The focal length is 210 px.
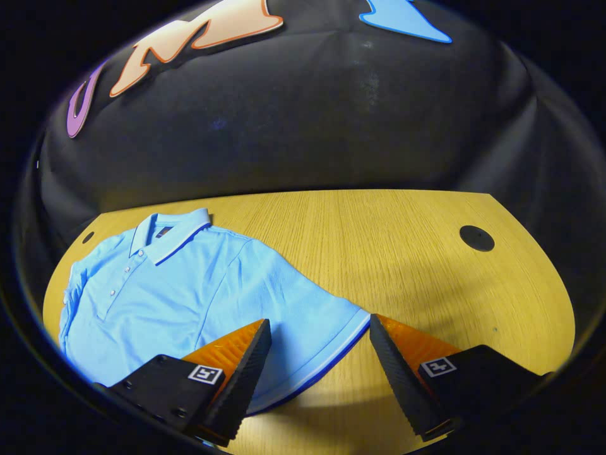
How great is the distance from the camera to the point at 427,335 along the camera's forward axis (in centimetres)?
9.1

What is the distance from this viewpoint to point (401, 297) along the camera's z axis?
144 mm

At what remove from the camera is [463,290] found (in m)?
0.13

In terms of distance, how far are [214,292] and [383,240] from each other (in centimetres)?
18.4

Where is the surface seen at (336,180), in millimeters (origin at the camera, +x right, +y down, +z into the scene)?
(54, -88, 321)

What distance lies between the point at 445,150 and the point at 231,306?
1.337 feet

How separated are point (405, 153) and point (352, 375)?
1.114 feet

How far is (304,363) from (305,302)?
0.189 ft

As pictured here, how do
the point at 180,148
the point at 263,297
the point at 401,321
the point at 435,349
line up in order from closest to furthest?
1. the point at 435,349
2. the point at 401,321
3. the point at 263,297
4. the point at 180,148

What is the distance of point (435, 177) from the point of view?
1.004ft

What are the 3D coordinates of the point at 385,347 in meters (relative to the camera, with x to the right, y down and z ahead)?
(0.048, 0.082, 0.095)

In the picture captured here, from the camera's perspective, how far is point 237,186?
0.33m

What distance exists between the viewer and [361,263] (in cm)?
18.1

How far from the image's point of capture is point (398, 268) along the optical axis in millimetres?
169

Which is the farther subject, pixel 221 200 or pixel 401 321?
pixel 221 200

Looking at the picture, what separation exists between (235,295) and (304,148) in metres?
0.24

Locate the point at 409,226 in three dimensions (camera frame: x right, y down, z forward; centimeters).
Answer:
(12.7, -0.2, 21.7)

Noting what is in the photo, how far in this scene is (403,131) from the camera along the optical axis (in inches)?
10.05

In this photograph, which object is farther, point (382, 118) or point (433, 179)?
point (433, 179)

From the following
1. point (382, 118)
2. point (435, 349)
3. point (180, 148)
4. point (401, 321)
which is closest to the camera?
point (435, 349)

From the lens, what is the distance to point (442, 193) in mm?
276

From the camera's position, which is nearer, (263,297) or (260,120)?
(263,297)

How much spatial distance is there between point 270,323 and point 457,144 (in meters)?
0.42
